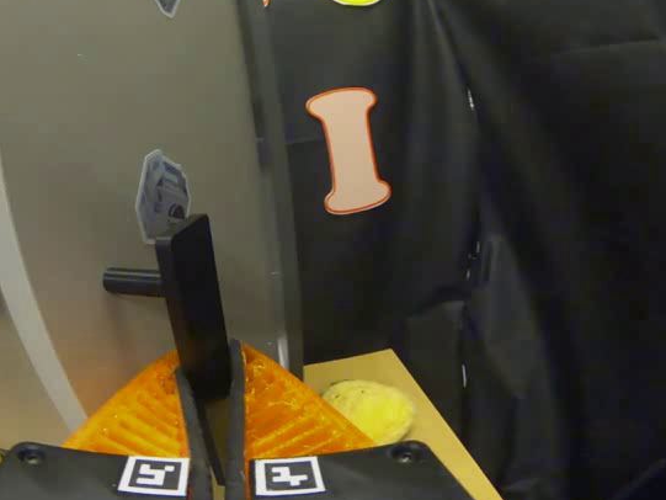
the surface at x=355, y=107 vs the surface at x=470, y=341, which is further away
The surface at x=470, y=341
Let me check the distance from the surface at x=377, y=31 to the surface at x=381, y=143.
31.1 cm
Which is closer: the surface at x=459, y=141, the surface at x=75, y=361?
The surface at x=75, y=361
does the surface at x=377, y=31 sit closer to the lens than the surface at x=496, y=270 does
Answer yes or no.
Yes
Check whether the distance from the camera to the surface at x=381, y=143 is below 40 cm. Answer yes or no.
No
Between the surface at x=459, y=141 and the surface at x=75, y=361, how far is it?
95.5 cm
